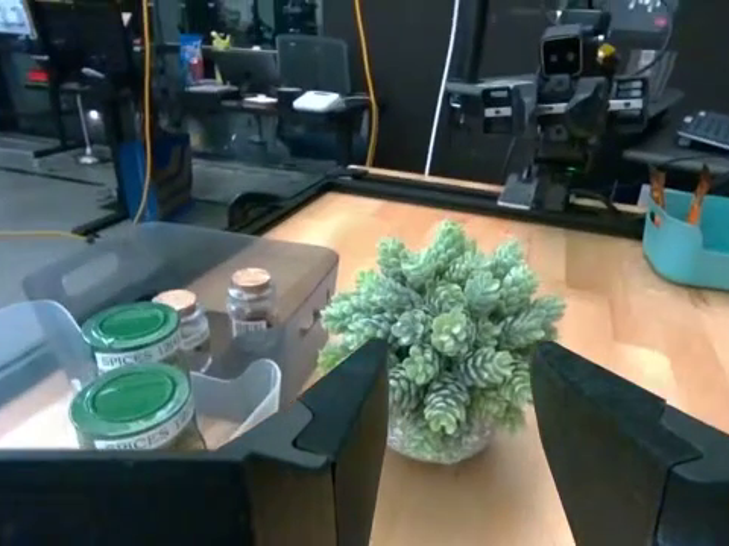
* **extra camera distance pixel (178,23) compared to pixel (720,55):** 1.2 m
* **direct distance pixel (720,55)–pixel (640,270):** 2.4 m
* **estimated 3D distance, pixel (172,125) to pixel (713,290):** 2.4 m
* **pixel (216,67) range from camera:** 2.5 m
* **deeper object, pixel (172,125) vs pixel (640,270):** pixel (172,125)
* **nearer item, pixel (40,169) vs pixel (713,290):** pixel (713,290)
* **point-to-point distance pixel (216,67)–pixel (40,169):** 1.9 m
